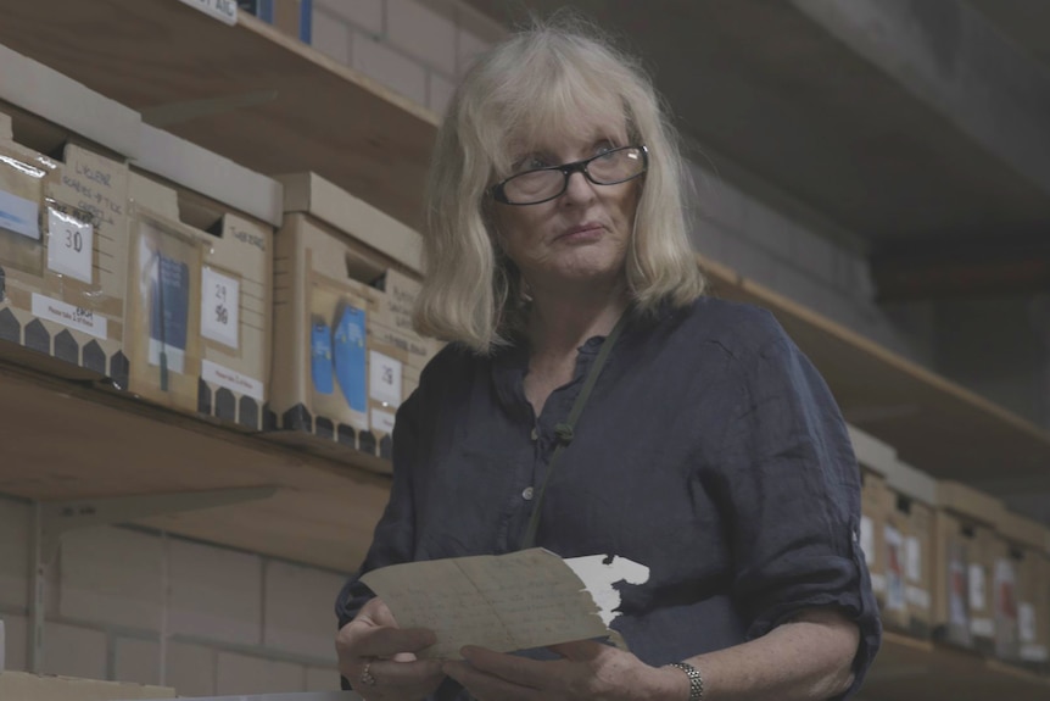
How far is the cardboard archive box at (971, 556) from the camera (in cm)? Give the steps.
Endpoints: (969, 488), (961, 647)
Actual size ≈ 25.6 cm
Apparent size = √((969 - 961)² + (647 - 488)²) = 159 px
Focal length ≈ 3360 px
Depth = focal length · actual size / apparent size = 3360 · 25.6 / 159 = 541.0 cm
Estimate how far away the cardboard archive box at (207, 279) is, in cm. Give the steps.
Endpoints: (205, 149), (188, 410)
Actual size ≈ 27.8 cm
Apparent size = √((205 - 188)² + (410 - 149)²) = 262 px
Depth = focal length · actual size / apparent size = 3360 · 27.8 / 262 = 356.5 cm
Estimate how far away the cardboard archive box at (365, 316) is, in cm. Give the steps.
Endpoints: (360, 199), (349, 449)
Actual size ≈ 28.0 cm
Apparent size = √((360 - 349)² + (449 - 199)²) = 250 px
Depth = focal length · actual size / apparent size = 3360 · 28.0 / 250 = 376.3 cm
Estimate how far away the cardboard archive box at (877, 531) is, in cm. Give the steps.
Endpoints: (871, 436), (890, 609)
Actual size ≈ 25.8 cm
Apparent size = √((890 - 871)² + (609 - 436)²) = 174 px
Depth = focal length · actual size / apparent size = 3360 · 25.8 / 174 = 498.2 cm
